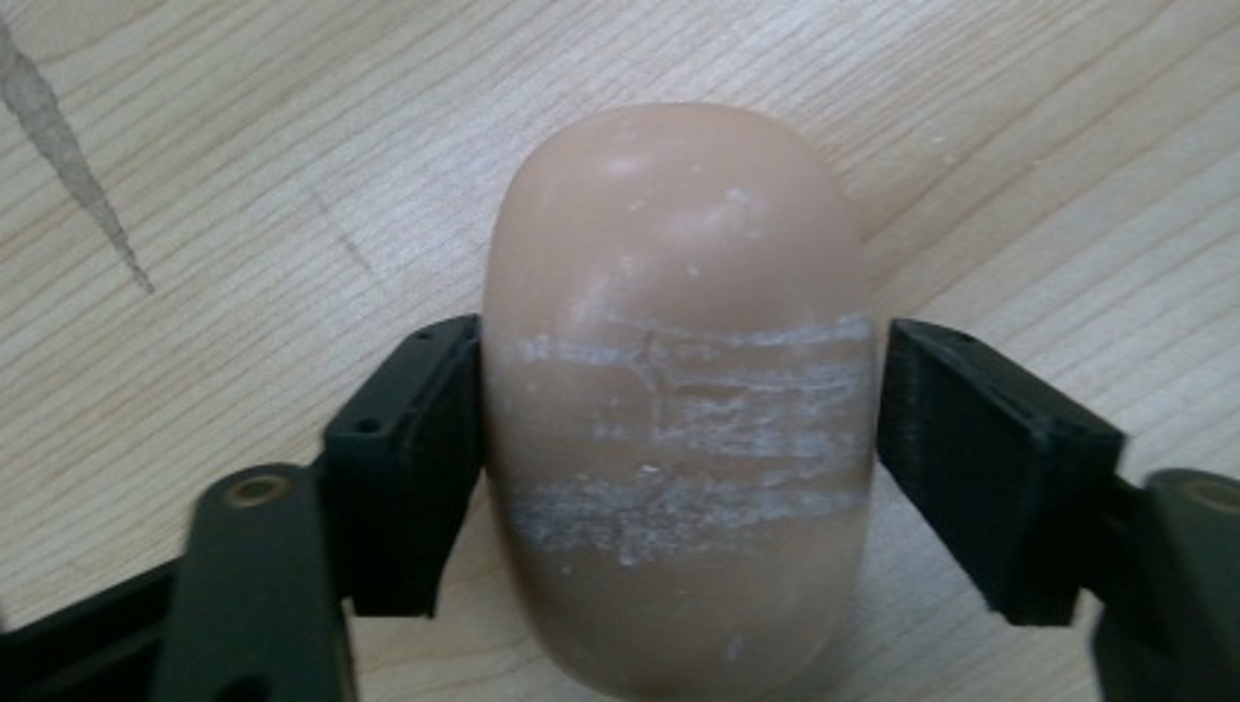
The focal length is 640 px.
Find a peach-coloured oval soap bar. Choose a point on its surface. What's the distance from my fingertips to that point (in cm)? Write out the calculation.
Where the fingertips would meet: at (674, 393), depth ≈ 11.4 cm
Peach-coloured oval soap bar: at (677, 340), depth ≈ 7.2 cm
Forward = object depth - fingertip depth = 7.2 - 11.4 = -4.2 cm
Right of the fingertips ≈ -0.3 cm
Down from the fingertips ≈ -0.9 cm
Straight-line distance = √(forward² + right² + down²) = √((-4.2)² + (-0.3)² + (-0.9)²) = 4.3 cm
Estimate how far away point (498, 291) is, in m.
0.08
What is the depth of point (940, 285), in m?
0.11
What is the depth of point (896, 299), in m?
0.11
